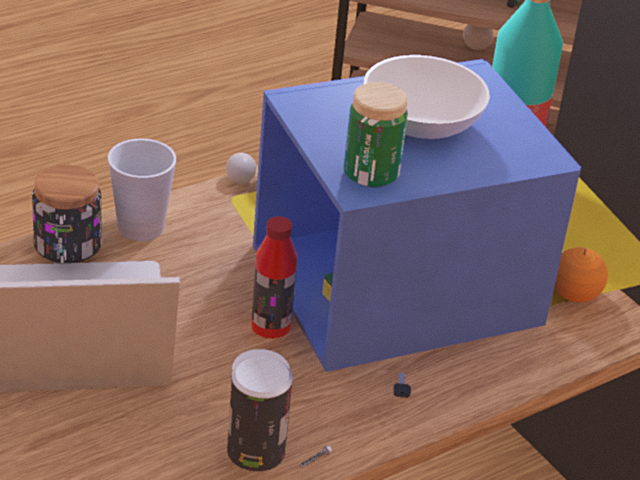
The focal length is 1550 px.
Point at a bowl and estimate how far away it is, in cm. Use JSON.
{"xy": [434, 94], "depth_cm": 191.5}
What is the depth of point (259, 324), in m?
1.904
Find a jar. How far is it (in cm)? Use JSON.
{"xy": [375, 134], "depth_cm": 171.5}
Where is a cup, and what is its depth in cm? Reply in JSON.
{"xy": [141, 186], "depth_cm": 197.6}
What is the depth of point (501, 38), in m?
2.073
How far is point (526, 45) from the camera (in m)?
2.049
